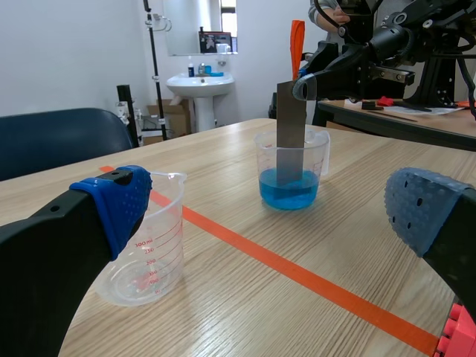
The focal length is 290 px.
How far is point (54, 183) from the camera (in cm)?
46.8
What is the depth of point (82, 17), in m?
1.82
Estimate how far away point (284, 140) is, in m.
0.37
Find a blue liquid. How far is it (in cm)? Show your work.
Position in the image: (296, 195)
Edges: (259, 187), (317, 191)
Apparent size = √((317 − 259)² + (191 − 187)²) = 58 px
Actual size ≈ 7.3 cm
Distance from the camera = focal length × actual size ÷ apparent size = 290 × 7.3 ÷ 58 = 36.5 cm
